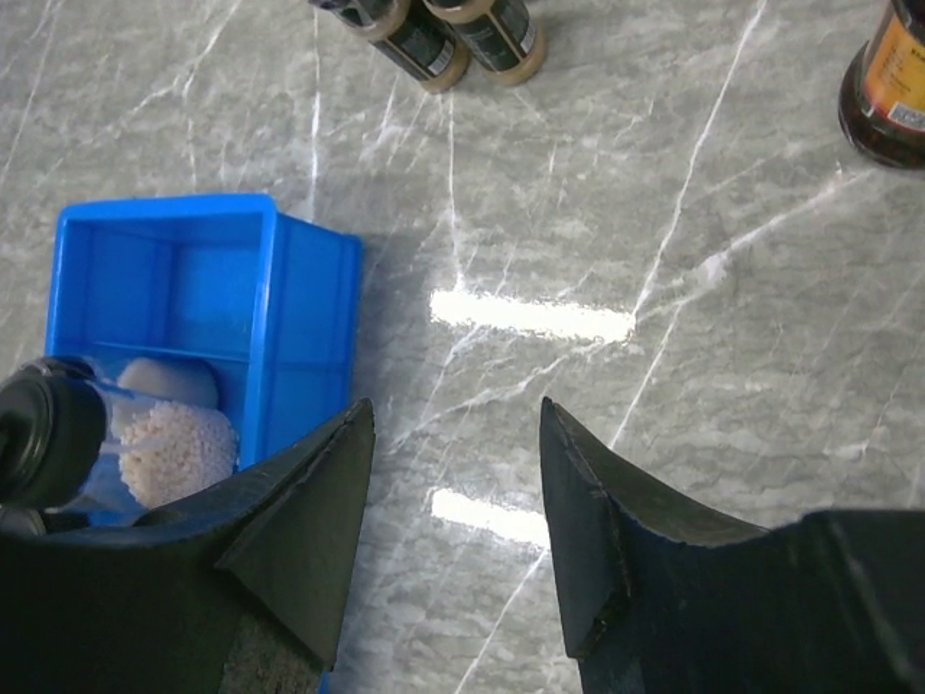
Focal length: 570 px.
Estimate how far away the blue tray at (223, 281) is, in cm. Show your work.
Actual size ≈ 20.9 cm
Edges: (48, 311), (354, 340)
Apparent size = √((354 - 48)² + (340 - 311)²) = 307 px
Depth = focal length · actual size / apparent size = 570 · 20.9 / 307 = 38.8 cm
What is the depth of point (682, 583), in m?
0.048
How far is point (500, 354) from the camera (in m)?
0.331
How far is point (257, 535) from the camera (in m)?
0.071
